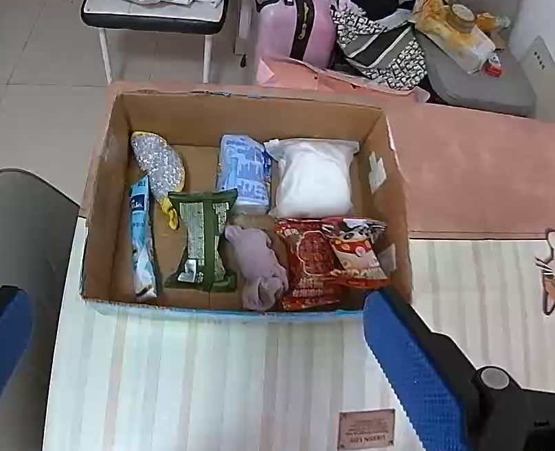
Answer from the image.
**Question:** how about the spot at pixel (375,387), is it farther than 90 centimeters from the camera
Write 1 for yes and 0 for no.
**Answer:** 0

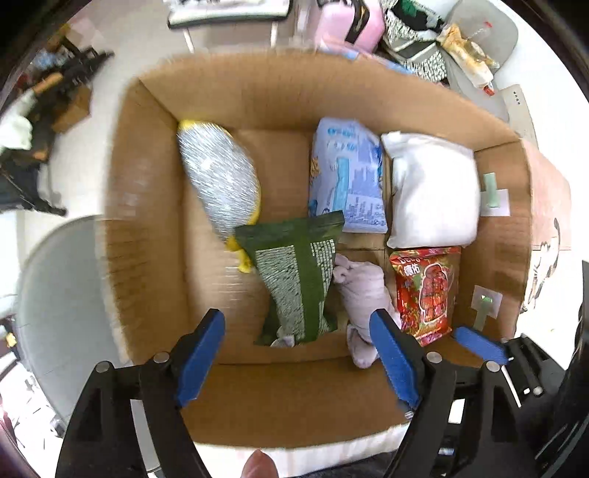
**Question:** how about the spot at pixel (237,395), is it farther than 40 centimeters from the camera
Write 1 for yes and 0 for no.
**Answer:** 0

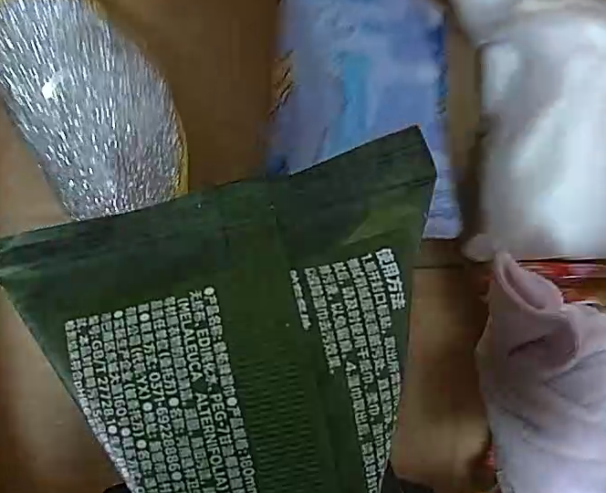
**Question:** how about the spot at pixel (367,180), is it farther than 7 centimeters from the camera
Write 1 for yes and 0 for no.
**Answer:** 1

